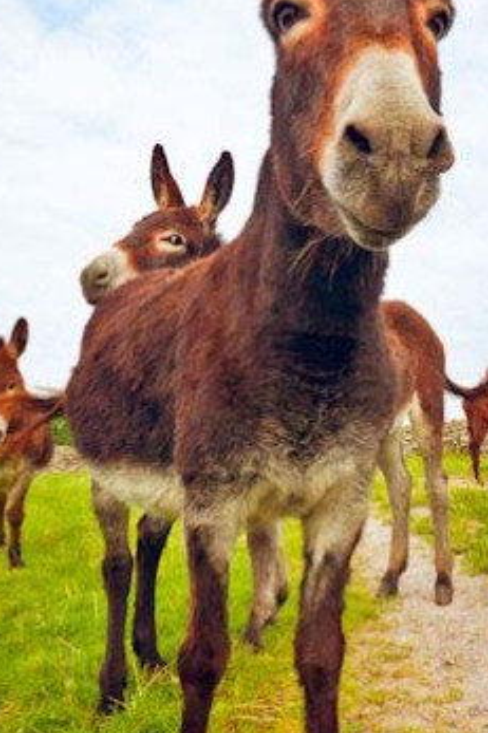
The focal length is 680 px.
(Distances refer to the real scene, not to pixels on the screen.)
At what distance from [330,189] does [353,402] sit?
0.93m

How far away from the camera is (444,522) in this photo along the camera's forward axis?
604 centimetres

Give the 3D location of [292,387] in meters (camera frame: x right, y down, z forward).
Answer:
(0.18, 0.07, 2.48)

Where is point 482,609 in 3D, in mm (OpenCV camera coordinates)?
(1997, 2003, 5664)

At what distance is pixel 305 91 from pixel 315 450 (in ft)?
4.17

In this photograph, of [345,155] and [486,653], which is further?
[486,653]

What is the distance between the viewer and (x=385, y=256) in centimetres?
262

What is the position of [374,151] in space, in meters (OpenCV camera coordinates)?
(0.35, -0.58, 1.75)

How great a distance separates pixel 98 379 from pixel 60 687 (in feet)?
6.25

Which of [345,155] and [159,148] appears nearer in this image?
[345,155]

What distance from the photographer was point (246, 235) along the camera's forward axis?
2896mm

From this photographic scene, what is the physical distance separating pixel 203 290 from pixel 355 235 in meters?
1.29

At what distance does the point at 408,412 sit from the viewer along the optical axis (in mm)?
6280

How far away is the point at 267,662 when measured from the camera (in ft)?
14.8

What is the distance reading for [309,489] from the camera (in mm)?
2585

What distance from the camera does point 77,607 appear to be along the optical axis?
6260 mm

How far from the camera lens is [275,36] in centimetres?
244

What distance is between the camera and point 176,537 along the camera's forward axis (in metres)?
10.2

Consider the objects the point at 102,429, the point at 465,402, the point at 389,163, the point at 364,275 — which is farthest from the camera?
the point at 465,402

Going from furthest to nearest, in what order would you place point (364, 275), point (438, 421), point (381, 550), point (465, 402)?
point (465, 402), point (381, 550), point (438, 421), point (364, 275)

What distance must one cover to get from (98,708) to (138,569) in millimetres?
747

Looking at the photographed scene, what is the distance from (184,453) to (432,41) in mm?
1752

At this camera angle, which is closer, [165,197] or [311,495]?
[311,495]
